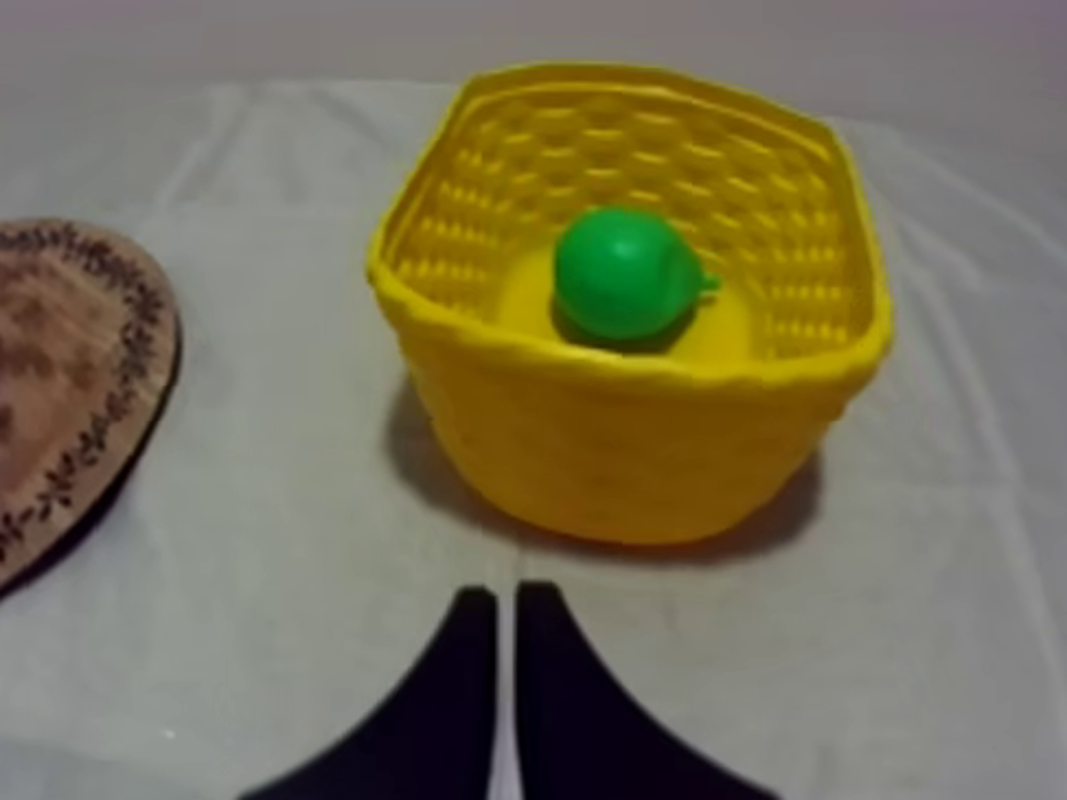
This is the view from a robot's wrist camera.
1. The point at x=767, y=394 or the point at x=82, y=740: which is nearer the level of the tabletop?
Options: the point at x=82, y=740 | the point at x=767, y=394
the point at x=82, y=740
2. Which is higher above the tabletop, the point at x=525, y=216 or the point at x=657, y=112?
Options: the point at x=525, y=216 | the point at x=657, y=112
the point at x=657, y=112
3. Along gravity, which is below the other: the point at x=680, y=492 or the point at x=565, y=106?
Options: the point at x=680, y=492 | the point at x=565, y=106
the point at x=680, y=492
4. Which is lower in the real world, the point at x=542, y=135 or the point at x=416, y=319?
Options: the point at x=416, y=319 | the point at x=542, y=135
the point at x=542, y=135
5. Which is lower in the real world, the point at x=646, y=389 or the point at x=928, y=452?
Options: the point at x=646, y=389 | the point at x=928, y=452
the point at x=928, y=452
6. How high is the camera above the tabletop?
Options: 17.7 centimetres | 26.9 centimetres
26.9 centimetres
